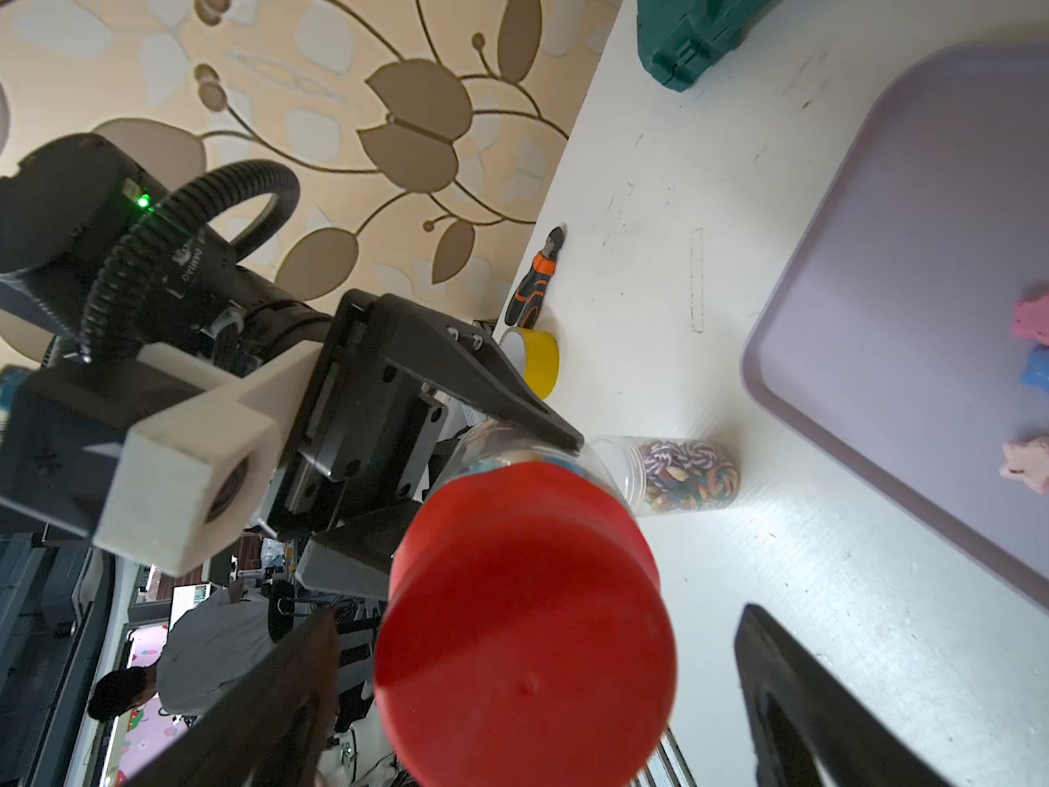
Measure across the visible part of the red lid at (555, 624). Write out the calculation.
Physical span: about 5.4 cm
Opposite edges: (382, 624), (669, 624)
Span in the image = 669 - 382 = 287 px
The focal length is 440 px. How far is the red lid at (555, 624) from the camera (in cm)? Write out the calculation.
Depth = focal length * physical span / span in the image = 440 * 5.4 / 287 = 8.3 cm
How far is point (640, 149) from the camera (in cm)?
46.2
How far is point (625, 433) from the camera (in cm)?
45.2
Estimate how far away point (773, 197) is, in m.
0.34
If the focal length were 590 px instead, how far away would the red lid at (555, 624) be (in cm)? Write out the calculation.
Depth = focal length * physical span / span in the image = 590 * 5.4 / 287 = 11.1 cm
